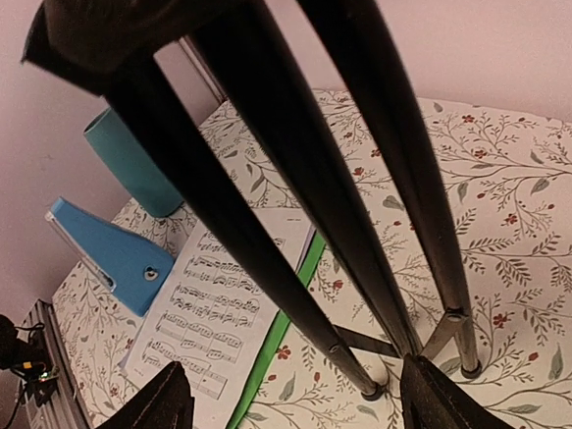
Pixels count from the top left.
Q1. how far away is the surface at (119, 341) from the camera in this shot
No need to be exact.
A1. The depth is 45 centimeters.

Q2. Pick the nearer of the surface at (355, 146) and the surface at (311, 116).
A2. The surface at (311, 116) sits closer.

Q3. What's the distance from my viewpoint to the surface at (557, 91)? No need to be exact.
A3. Its depth is about 32 centimeters.

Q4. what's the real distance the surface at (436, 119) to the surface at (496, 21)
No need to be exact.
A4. Straight line: 17 centimeters.

